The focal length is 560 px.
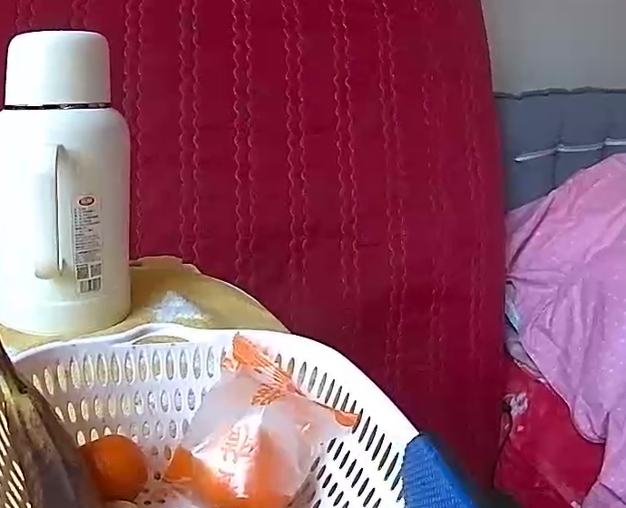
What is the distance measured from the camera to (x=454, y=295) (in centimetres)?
113.7

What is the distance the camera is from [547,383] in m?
1.143

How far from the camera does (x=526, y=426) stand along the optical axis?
3.717 ft

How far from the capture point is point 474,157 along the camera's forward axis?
3.834ft

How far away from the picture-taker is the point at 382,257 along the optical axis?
1078 mm

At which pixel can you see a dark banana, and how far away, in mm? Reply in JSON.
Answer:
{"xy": [49, 464], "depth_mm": 184}

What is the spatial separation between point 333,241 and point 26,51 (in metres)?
0.732

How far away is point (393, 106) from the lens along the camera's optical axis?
1.099 meters

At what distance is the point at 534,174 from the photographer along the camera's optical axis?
145.9 cm

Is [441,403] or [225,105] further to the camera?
[441,403]

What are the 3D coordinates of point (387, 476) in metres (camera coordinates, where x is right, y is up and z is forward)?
(0.033, -0.087, 0.210)

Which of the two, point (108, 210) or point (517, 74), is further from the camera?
point (517, 74)

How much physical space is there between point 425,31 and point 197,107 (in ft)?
1.768

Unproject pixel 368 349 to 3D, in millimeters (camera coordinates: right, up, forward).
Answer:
(111, -182, 1067)

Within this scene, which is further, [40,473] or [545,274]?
[545,274]

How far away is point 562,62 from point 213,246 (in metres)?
1.390

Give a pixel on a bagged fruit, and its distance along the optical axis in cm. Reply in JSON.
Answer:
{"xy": [249, 445], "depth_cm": 22.4}

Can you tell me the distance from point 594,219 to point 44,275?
1286mm

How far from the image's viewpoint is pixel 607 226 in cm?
123.0
